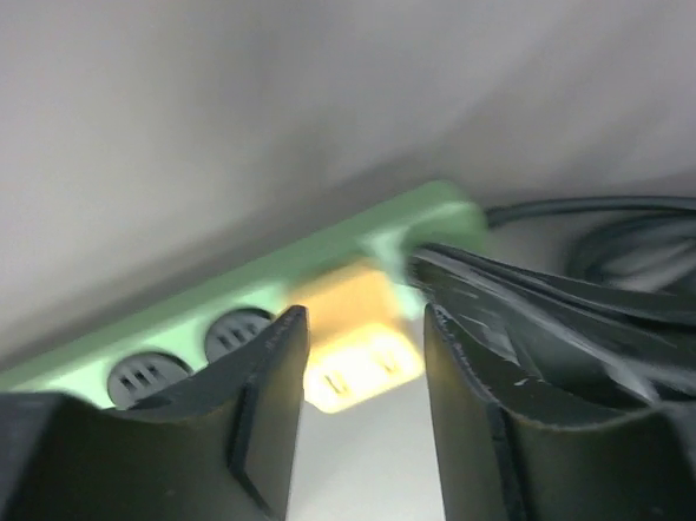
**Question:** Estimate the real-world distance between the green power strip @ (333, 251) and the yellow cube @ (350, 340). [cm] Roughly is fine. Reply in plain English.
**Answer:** 5cm or so.

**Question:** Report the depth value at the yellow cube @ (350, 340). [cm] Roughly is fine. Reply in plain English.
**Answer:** 15cm.

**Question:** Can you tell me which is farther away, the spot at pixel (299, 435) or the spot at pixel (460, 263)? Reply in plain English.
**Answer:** It would be the spot at pixel (299, 435).

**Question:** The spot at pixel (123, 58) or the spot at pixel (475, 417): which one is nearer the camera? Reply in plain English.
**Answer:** The spot at pixel (475, 417) is closer.

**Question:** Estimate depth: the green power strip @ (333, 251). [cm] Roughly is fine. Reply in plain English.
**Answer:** About 19cm from the camera.

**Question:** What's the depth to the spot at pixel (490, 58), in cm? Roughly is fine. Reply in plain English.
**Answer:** Looks like 20cm.

